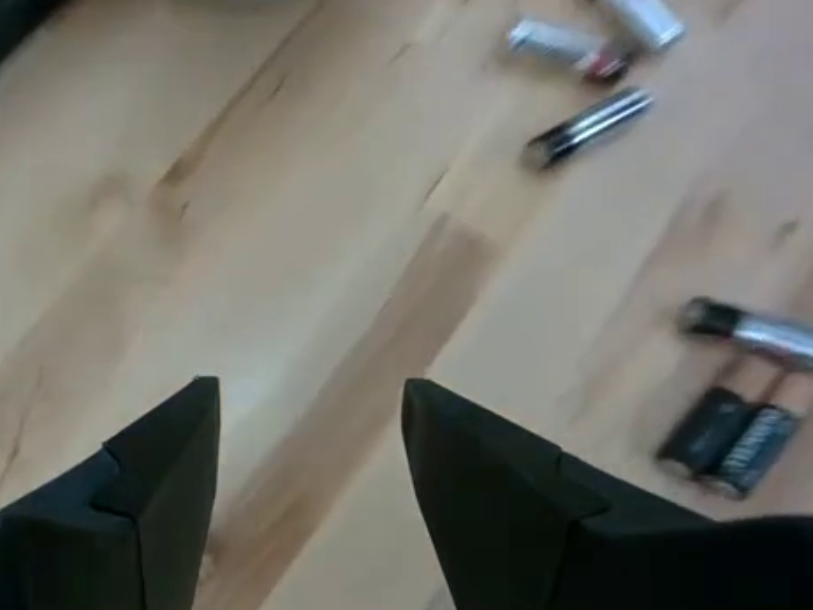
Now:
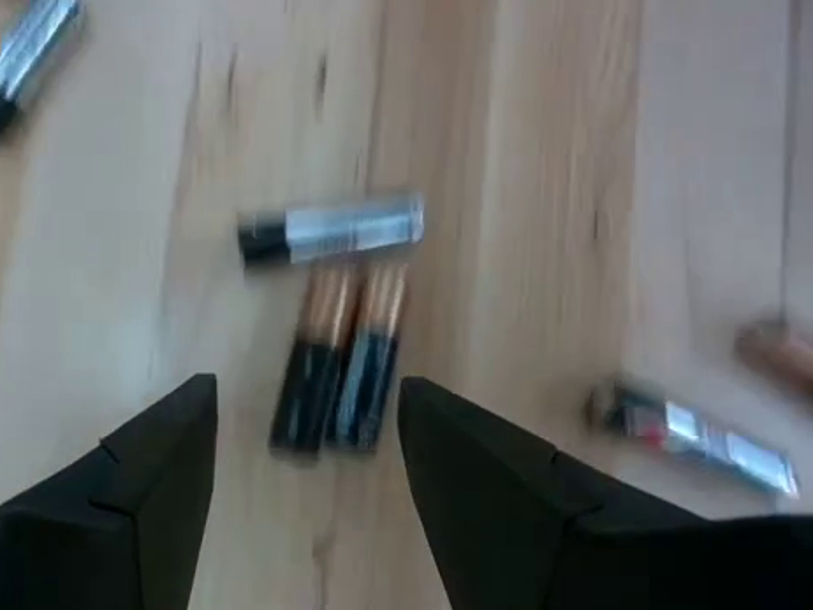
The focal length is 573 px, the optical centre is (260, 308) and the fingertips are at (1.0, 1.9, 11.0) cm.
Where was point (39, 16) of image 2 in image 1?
[619, 105]
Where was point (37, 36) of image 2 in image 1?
[610, 115]
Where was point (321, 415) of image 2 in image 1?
[720, 449]
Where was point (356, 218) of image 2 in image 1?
[796, 342]
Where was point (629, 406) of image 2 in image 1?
out of view
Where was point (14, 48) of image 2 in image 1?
[596, 117]
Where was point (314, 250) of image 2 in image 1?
[755, 345]
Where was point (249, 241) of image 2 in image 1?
[706, 319]
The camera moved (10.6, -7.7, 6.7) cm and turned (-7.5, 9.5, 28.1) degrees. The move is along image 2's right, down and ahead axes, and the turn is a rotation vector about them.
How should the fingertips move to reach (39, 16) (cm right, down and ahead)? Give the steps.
Match in image 1: (619, 105)
Lens distortion: small
With the camera's turn undone = (619, 105) rotated by (7.5, -9.5, -28.1) degrees = (371, -90)
Shift in x = 371 - 39 = 332 px
Pixels from centre = 371 - 260 = 111 px
Depth = (focal length · move right - pixels from centre · move ahead) / shift = (573 · 10.6 - 111 · 6.7) / 332 = (6073.8 - 743.7) / 332 = 5330.1 / 332 = 16.1 cm
Right of the camera = (x - centre x) · depth / focal length = (39 - 260) · 16.1 / 573 = -6.2 cm
Down from the camera = (y - centre y) · depth / focal length = (16 - 308) · 16.1 / 573 = -8.2 cm
From the fingertips = (right, down, depth) - fingertips = (-6.2, -8.2, 16.1) - (1.0, 1.9, 11.0) = (-7.2, -10.1, 5.1) cm
Would the fingertips close on that exact spot? no
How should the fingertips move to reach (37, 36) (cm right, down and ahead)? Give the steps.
Match in image 1: (610, 115)
Lens distortion: small
With the camera's turn undone = (610, 115) rotated by (7.5, -9.5, -28.1) degrees = (367, -77)
Shift in x = 367 - 37 = 330 px
Pixels from centre = 367 - 260 = 107 px
Depth = (focal length · move right - pixels from centre · move ahead) / shift = (573 · 10.6 - 107 · 6.7) / 330 = (6073.8 - 716.9) / 330 = 5356.9 / 330 = 16.2 cm
Right of the camera = (x - centre x) · depth / focal length = (37 - 260) · 16.2 / 573 = -6.3 cm
Down from the camera = (y - centre y) · depth / focal length = (36 - 308) · 16.2 / 573 = -7.7 cm
From the fingertips = (right, down, depth) - fingertips = (-6.3, -7.7, 16.2) - (1.0, 1.9, 11.0) = (-7.3, -9.6, 5.2) cm
Would the fingertips close on that exact spot? no
